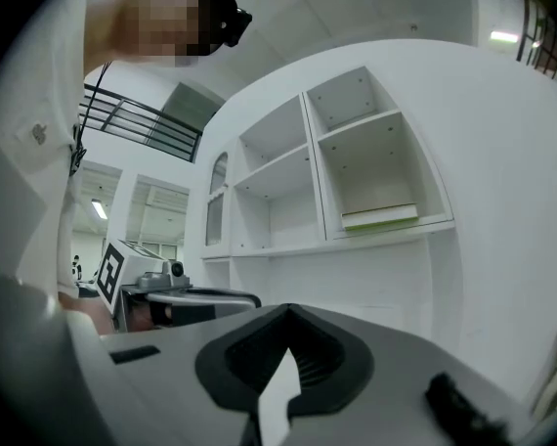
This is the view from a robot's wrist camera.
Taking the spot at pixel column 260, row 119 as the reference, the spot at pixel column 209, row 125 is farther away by 61.8 inches.
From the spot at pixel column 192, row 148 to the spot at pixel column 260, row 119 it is 103.5 inches.
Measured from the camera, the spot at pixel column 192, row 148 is 99.8 inches away.
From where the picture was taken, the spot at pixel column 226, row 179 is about 27.7 inches away.
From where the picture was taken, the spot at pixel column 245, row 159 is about 30.5 inches away.
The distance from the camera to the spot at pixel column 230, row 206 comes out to 25.1 inches.
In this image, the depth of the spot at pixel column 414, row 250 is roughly 15.0 inches.
